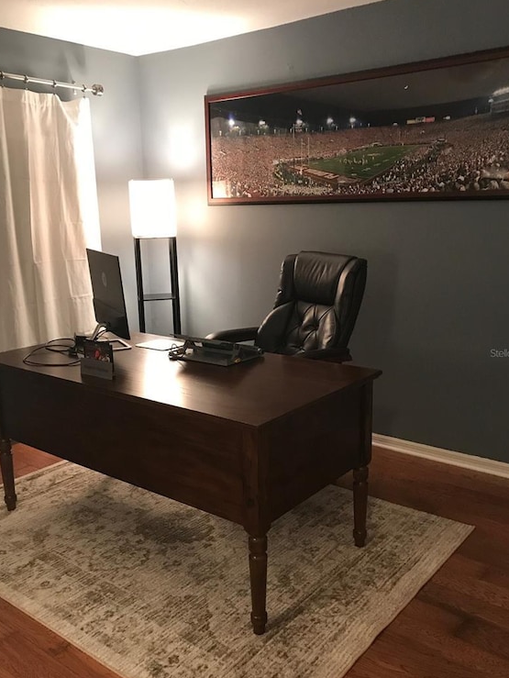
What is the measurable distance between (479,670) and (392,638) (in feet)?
0.89

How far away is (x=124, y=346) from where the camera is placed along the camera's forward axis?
116 inches

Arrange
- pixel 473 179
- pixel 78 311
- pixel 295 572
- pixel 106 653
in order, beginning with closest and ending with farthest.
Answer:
pixel 106 653 → pixel 295 572 → pixel 473 179 → pixel 78 311

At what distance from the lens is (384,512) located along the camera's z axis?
285 centimetres

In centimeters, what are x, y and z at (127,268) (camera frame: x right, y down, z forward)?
(-89, -49, 450)

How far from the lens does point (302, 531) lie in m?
2.70

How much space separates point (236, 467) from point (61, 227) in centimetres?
246

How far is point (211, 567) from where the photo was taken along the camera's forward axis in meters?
2.44

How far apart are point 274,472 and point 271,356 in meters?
0.75

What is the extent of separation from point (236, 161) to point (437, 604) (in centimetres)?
276

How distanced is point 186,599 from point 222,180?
2.63 meters

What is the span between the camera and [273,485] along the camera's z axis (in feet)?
6.62

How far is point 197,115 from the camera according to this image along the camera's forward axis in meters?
4.12

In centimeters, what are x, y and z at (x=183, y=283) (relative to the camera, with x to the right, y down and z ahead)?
(-49, -38, 442)

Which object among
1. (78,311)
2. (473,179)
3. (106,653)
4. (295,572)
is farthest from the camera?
(78,311)

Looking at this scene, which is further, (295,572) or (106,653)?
(295,572)

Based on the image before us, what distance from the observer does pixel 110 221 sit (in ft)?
14.2

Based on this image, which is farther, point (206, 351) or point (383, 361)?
point (383, 361)

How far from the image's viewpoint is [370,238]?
3.49 metres

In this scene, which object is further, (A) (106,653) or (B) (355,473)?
(B) (355,473)

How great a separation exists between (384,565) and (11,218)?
106 inches

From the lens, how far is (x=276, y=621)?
214 centimetres

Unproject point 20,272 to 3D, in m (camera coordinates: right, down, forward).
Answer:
(-1.36, -0.38, 3.71)
